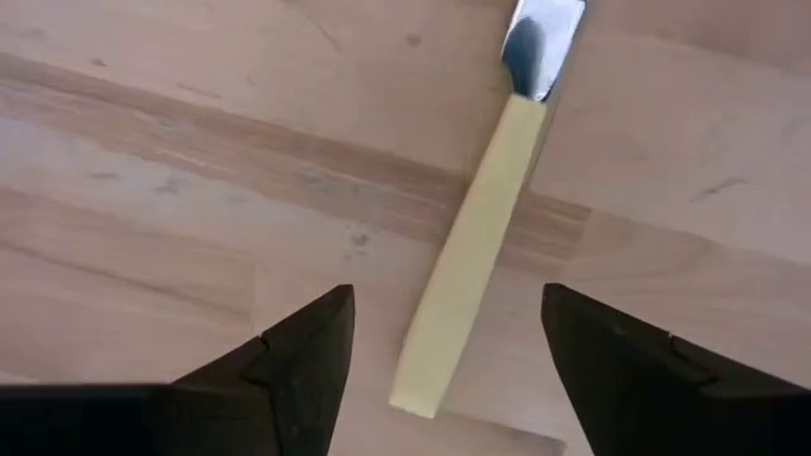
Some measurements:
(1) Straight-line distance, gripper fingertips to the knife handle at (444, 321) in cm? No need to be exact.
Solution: 4 centimetres.
